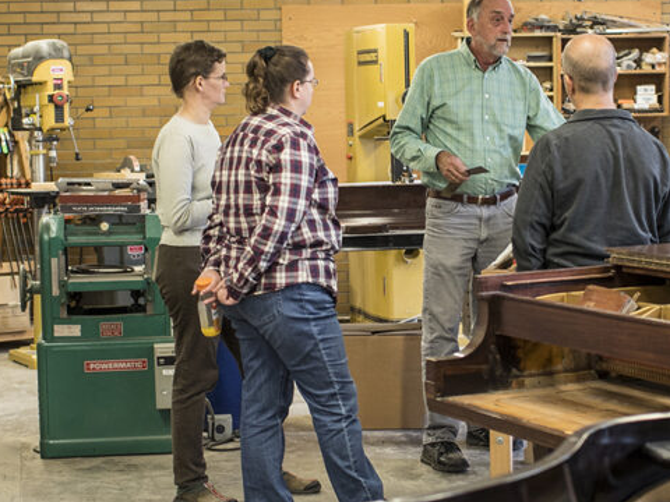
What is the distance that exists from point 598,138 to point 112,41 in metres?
6.46

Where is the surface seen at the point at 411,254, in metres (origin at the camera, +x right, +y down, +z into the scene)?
(0.45, 0.02, 8.12)

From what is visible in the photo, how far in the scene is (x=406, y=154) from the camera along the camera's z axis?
5.51 meters

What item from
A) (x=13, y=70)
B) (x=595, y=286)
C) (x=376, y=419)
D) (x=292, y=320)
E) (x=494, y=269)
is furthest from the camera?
(x=13, y=70)

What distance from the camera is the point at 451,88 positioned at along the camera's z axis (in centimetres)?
554

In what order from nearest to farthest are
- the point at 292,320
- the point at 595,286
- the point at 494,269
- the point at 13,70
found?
the point at 595,286 < the point at 292,320 < the point at 494,269 < the point at 13,70

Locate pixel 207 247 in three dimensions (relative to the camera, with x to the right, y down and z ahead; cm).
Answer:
(-39, -1, 422)

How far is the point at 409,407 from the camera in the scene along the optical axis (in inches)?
242

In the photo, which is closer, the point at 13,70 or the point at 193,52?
the point at 193,52

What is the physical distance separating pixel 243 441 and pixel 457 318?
148cm

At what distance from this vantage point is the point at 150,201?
6.59 metres

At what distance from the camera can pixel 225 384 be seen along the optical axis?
240 inches

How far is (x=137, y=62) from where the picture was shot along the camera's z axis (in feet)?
32.9

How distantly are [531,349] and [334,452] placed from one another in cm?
101

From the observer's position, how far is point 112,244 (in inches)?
227

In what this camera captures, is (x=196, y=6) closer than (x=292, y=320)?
No

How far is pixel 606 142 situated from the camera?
4138mm

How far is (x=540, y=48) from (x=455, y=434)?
4.82 metres

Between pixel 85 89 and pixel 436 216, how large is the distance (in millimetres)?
5109

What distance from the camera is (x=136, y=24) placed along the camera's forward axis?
1003 centimetres

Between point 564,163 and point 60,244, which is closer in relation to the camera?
point 564,163

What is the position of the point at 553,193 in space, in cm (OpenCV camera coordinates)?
(67, -18, 417)

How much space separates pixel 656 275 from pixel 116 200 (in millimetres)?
2971
